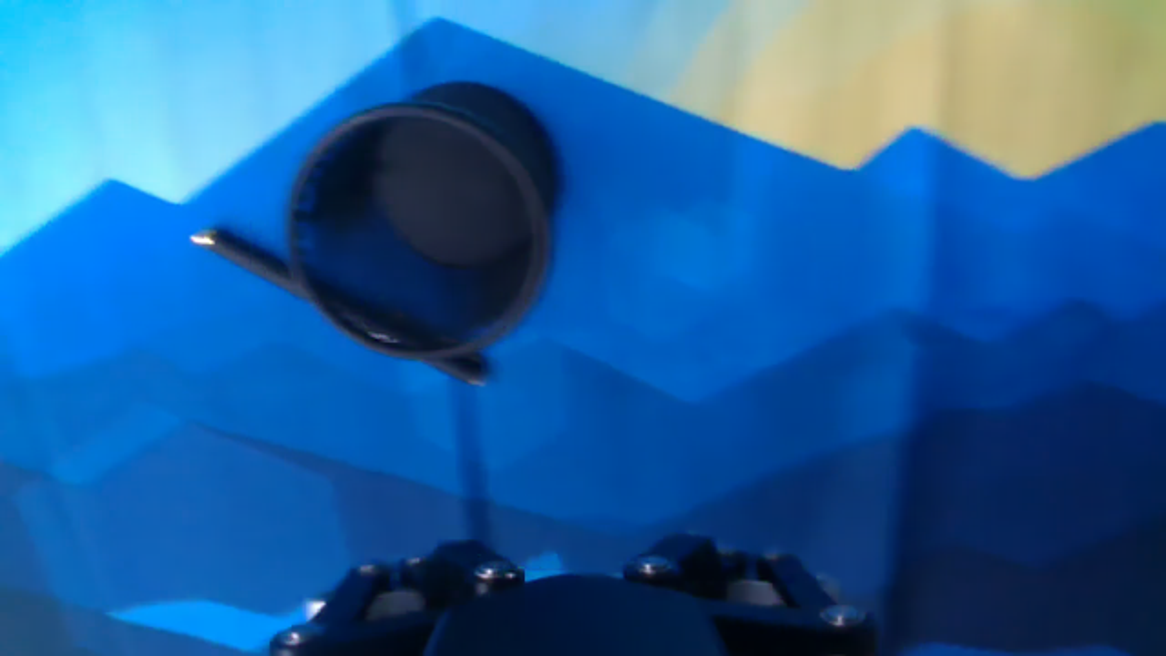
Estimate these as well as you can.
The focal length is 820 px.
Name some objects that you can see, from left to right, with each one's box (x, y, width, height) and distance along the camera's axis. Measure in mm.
- black pen: [191, 230, 295, 156]; 396 mm
- black cup: [288, 82, 271, 279]; 368 mm

